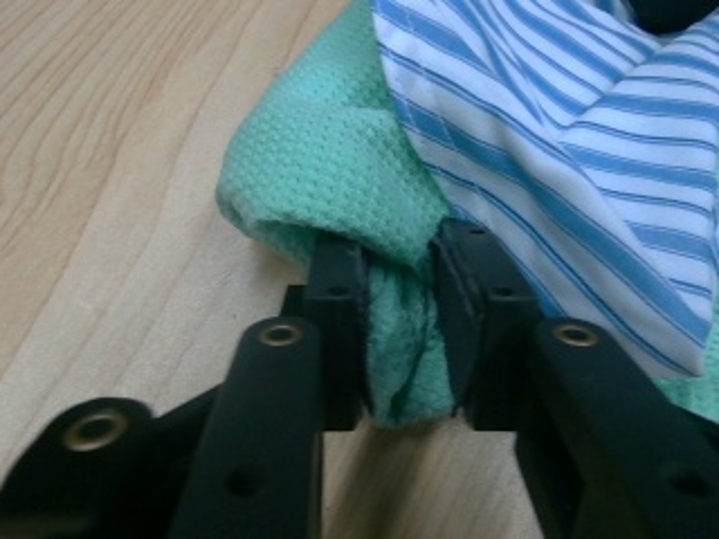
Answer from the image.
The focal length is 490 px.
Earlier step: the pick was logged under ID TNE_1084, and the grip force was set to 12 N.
[request] So is the striped cloth at column 587, row 144 further from the camera than 200 millimetres, would you say? Reply YES or NO.
[reply] NO
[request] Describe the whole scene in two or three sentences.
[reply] A black two-fingered gripper is closed around a fold of textured green cloth on a pale wood-grain surface. A white cloth with blue stripes lies over the green one. Part of a dark object shows at the top right edge.
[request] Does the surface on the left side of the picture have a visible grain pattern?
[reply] Yes, it does.
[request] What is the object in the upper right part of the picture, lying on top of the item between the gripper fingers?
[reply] It is a white cloth with blue stripes.
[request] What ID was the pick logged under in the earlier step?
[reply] TNE_1084
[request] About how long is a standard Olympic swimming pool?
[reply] A standard Olympic swimming pool is 50 metres long.
